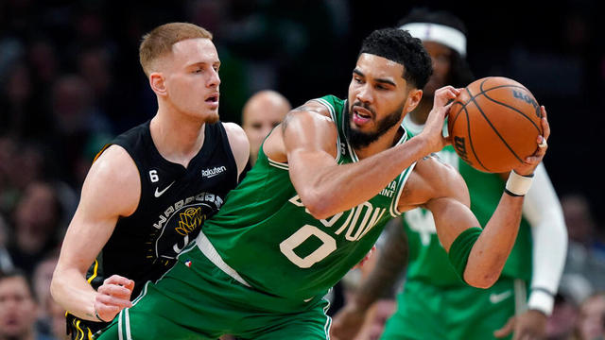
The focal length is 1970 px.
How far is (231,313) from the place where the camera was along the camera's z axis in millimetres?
9570

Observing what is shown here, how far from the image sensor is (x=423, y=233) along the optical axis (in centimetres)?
1190

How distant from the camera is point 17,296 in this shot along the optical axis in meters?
14.2

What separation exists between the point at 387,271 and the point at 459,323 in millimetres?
1222

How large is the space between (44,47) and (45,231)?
13.0 feet

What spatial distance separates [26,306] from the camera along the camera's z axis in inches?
557

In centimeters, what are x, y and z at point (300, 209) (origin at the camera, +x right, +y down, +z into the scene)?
(-1, 19, 938)

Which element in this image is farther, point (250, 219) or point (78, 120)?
point (78, 120)

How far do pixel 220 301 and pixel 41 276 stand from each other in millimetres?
7100

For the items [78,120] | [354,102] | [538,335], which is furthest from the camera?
[78,120]

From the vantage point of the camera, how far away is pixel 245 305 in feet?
31.5

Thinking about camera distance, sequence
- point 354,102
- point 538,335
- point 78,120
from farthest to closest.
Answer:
point 78,120, point 538,335, point 354,102

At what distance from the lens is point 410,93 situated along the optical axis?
9.27m

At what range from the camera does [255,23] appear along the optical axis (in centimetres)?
2330

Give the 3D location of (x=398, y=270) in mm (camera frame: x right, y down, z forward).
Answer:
(632, 663, 12969)

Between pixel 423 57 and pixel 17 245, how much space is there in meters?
9.46

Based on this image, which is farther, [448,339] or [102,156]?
[448,339]

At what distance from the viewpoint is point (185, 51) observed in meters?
9.93

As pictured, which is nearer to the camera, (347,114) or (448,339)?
(347,114)

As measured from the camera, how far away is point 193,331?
9.61 metres

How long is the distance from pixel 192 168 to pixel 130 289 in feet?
4.84

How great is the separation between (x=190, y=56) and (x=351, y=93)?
1.09 metres

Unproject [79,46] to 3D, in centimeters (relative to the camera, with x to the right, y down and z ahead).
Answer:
(-253, -140, 2234)
